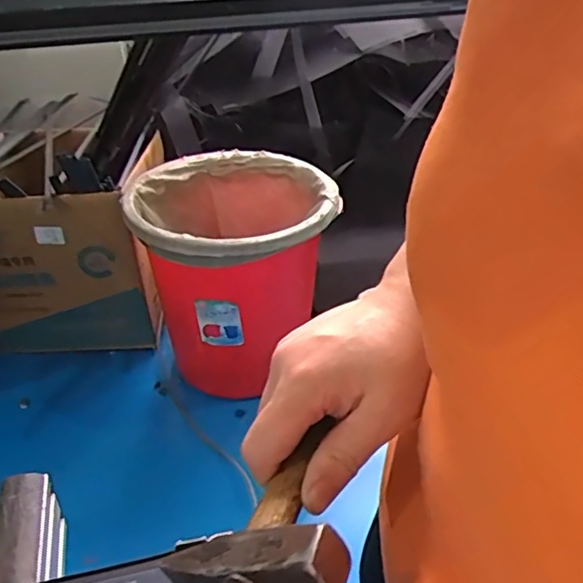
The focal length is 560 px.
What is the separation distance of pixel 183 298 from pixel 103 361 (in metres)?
0.290

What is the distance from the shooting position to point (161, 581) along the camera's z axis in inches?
11.08

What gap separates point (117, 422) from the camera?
1490mm

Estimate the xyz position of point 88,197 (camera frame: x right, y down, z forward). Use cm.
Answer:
(-48.8, -22.5, 135.0)

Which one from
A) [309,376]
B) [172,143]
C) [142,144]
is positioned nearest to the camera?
[309,376]

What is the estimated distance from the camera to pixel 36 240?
4.630ft

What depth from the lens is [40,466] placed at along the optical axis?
4.597ft

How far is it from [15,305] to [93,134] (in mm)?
564

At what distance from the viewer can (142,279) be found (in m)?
1.563

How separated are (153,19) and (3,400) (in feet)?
3.336

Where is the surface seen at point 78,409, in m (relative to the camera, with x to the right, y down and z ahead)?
(-0.568, 0.315, 1.501)

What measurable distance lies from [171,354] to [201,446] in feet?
0.932

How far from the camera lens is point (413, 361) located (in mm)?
281

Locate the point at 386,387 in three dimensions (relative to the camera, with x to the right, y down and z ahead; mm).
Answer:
(46, 47, 276)

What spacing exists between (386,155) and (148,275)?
86.0 centimetres

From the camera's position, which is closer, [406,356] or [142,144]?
[406,356]

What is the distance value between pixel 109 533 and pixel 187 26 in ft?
3.955

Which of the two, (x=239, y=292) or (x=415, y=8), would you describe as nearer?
(x=415, y=8)

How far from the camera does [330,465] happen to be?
273 millimetres

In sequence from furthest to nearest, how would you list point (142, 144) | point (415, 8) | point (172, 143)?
1. point (172, 143)
2. point (142, 144)
3. point (415, 8)

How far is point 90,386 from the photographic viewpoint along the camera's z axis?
1.547m

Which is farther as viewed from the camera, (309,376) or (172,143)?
(172,143)

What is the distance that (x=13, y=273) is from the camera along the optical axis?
1451 millimetres
